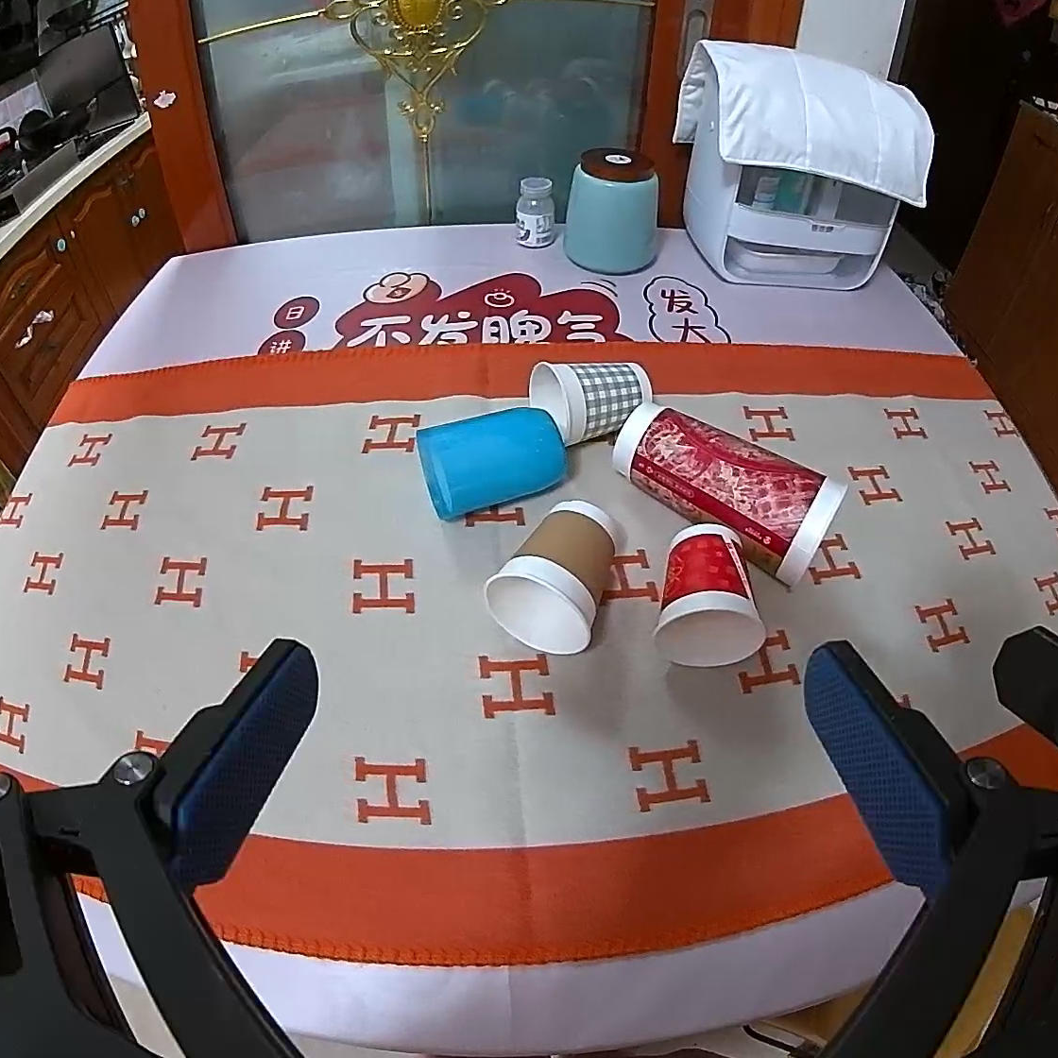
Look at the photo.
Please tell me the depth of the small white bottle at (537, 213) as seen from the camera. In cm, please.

Approx. 69.6 cm

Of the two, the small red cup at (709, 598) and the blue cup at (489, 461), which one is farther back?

The blue cup

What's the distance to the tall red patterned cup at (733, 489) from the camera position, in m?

Approx. 0.402 m

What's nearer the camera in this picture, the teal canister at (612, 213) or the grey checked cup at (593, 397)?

The grey checked cup

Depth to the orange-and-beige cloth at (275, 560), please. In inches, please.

Approx. 16.6 in

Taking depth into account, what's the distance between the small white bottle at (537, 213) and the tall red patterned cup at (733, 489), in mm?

Approx. 483 mm

